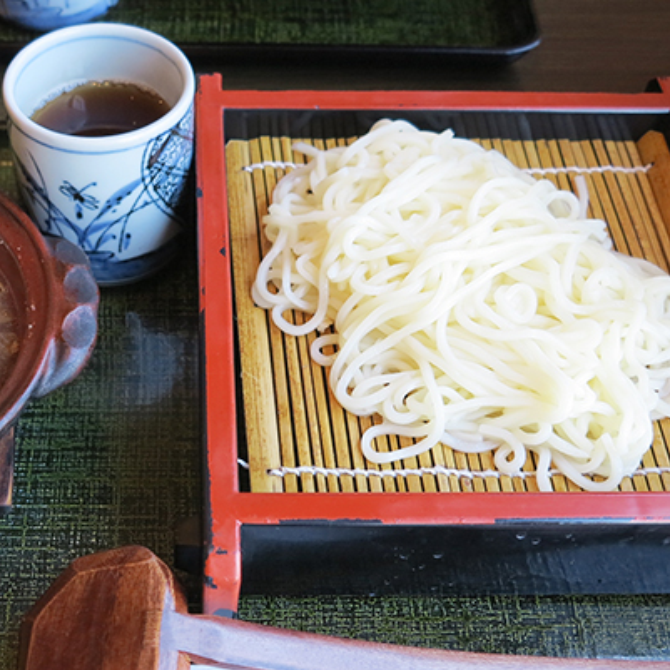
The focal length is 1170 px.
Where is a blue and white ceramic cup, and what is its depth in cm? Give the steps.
Position in the image: (104, 167)
Edges: (81, 27), (131, 281)
Apparent size = √((131 − 81)² + (281 − 27)²) = 259 px
Real size ≈ 9.8 cm
Distance from the camera = focal length × real size ÷ apparent size = 1170 × 9.8 ÷ 259 = 44.3 cm
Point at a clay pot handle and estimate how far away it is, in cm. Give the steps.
Position in the image: (74, 316)
Edges: (62, 385), (77, 246)
Apparent size = √((77 − 62)² + (385 − 246)²) = 140 px
Real size ≈ 4.7 cm
Distance from the camera = focal length × real size ÷ apparent size = 1170 × 4.7 ÷ 140 = 39.3 cm
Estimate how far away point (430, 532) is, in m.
0.371
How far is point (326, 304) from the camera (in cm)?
42.5
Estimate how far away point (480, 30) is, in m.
0.566
